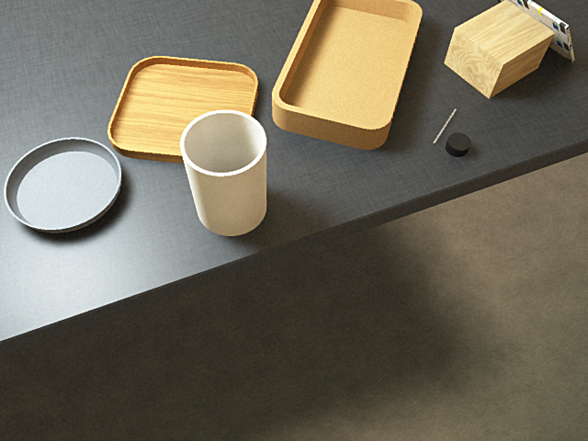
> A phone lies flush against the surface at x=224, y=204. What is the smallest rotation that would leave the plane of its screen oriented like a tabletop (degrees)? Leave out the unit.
89
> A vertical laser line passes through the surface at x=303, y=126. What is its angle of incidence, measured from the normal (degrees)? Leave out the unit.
90
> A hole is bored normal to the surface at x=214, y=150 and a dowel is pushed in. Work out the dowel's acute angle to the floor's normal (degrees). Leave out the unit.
89
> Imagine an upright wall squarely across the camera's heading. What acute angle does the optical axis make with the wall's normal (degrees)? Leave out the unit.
57
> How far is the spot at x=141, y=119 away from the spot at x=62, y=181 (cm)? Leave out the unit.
12
